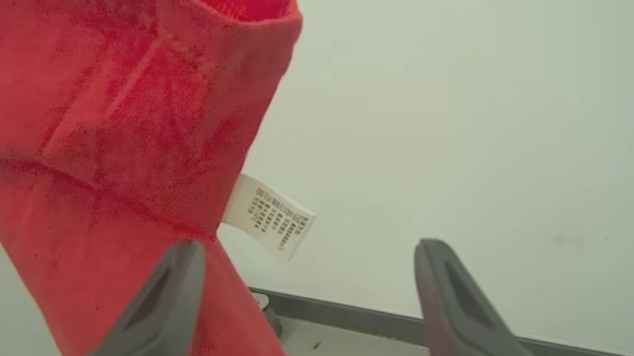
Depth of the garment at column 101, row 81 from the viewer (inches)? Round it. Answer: 6 inches
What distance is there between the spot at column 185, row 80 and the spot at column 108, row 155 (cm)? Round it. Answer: 3 centimetres
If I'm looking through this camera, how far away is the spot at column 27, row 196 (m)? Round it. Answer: 0.17 metres
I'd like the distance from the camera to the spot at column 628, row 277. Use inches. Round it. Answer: 22 inches
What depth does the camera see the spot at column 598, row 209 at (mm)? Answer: 539 millimetres
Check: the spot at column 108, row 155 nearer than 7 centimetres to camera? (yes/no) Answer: no
